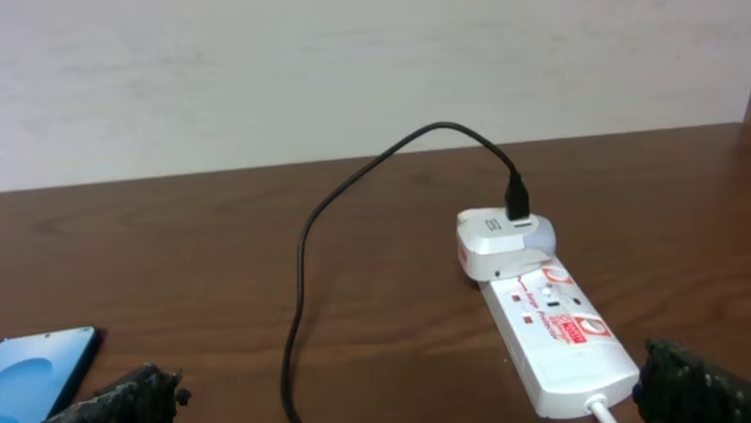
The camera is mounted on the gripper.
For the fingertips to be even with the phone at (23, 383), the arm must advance 0.163 m.
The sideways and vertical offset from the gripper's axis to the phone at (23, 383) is 0.242 m left and 0.151 m down.
